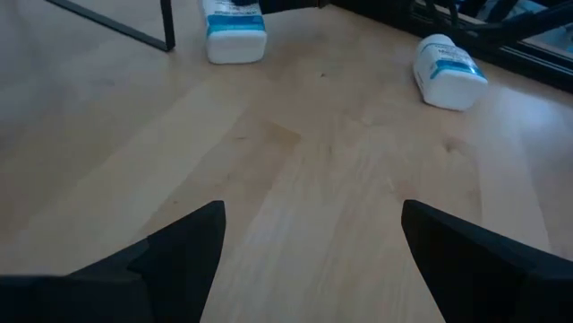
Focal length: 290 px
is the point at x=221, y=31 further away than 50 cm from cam no
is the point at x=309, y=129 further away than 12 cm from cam yes
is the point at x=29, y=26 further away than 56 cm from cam no
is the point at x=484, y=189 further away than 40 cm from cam no
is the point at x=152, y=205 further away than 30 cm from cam no
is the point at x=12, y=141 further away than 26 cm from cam no
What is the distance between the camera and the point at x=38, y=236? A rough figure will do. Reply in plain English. Estimated at 14 cm.
